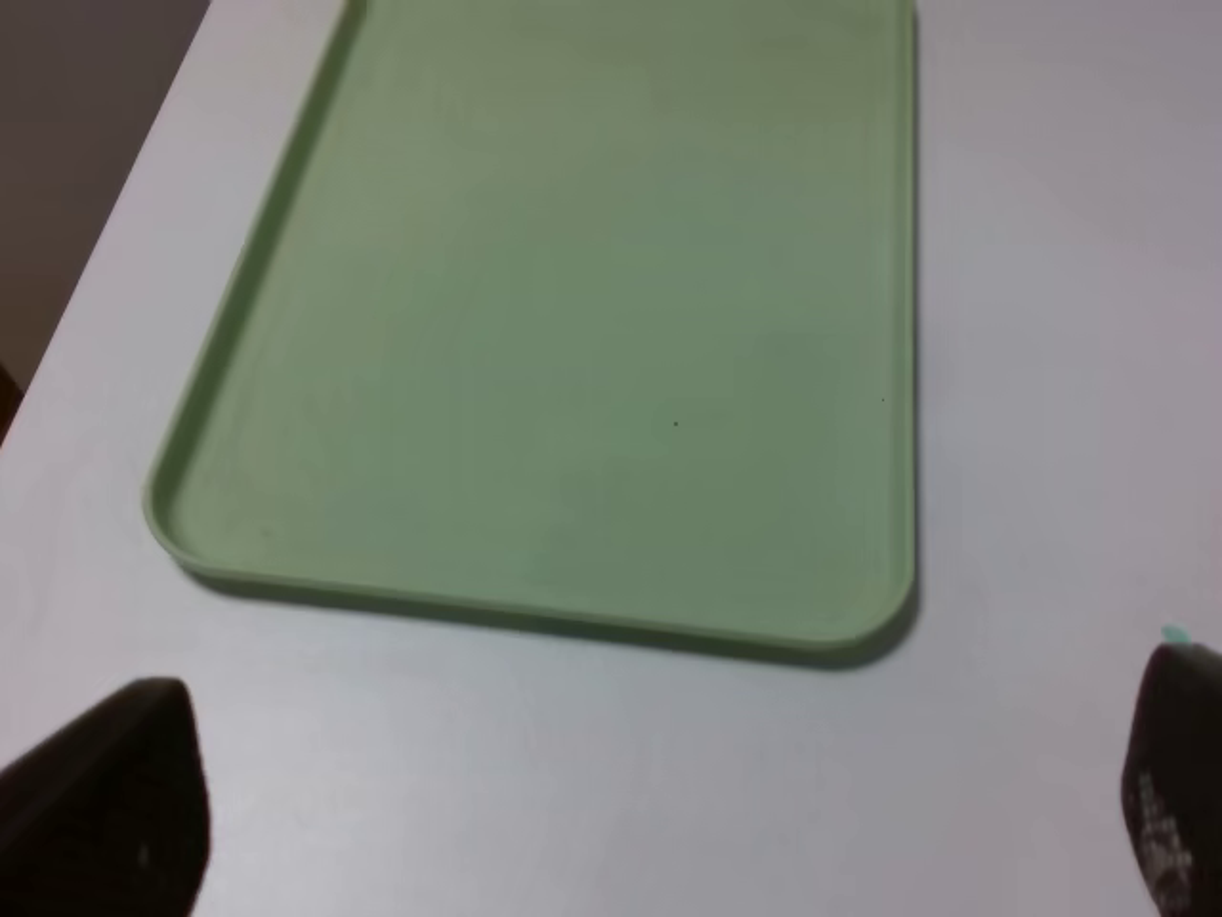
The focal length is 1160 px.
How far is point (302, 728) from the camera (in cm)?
37.4
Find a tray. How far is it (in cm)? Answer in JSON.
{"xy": [558, 354], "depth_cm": 45.8}
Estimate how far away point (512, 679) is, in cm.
38.3
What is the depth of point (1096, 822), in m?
0.355
